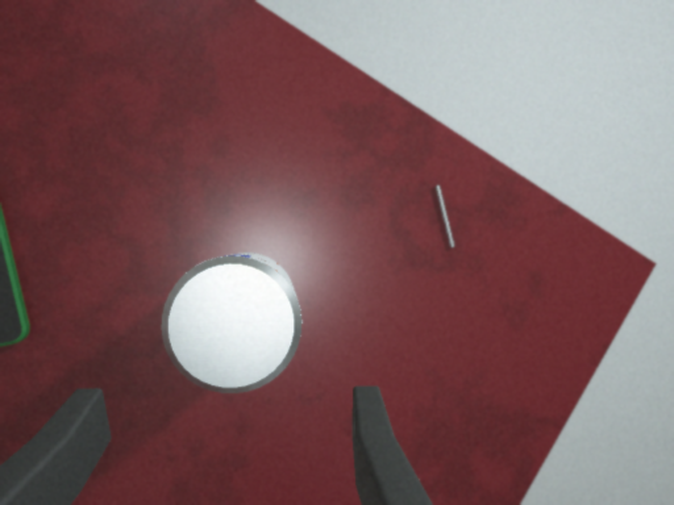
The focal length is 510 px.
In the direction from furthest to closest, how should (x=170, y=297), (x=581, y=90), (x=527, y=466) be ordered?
1. (x=581, y=90)
2. (x=527, y=466)
3. (x=170, y=297)

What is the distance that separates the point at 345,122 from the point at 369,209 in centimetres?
6.5

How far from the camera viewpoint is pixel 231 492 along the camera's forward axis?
360mm

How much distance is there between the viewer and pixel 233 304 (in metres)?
0.238

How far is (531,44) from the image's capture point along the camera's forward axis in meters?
1.268

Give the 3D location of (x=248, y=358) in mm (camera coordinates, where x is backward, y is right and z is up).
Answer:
(-239, -42, -50)

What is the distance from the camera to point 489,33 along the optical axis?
125.5 cm

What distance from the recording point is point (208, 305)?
0.778ft

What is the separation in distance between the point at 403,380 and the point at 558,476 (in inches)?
45.49

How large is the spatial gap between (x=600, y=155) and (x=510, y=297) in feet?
3.598

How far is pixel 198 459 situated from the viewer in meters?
0.357

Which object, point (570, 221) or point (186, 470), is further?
point (570, 221)

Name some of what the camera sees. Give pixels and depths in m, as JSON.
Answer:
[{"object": "can", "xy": [232, 322], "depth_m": 0.238}]

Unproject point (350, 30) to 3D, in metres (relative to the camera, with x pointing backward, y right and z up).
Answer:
(-1.216, 0.033, 0.532)

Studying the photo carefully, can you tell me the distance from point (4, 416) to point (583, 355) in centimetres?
41.7

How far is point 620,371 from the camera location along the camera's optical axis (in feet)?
4.287

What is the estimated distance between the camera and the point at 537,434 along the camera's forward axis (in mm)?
386

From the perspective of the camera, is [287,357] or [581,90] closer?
[287,357]
